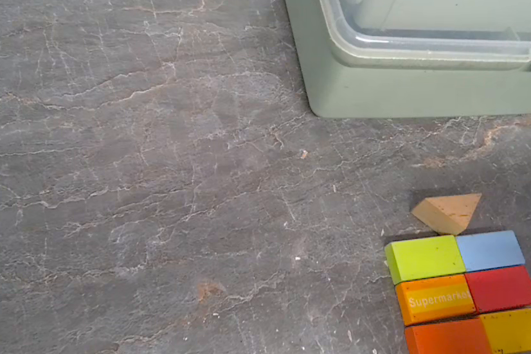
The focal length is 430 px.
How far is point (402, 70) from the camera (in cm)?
33.8
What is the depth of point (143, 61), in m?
0.40
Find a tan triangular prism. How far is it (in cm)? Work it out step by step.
Position in the image: (447, 211)
Edge pixels: (416, 218), (473, 213)
Size in the image = √((473 − 416)² + (218 − 213)²) = 57 px
True size ≈ 4.7 cm
Depth = focal length × true size ÷ size in the image = 430 × 4.7 ÷ 57 = 35.5 cm
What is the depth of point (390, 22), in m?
0.32
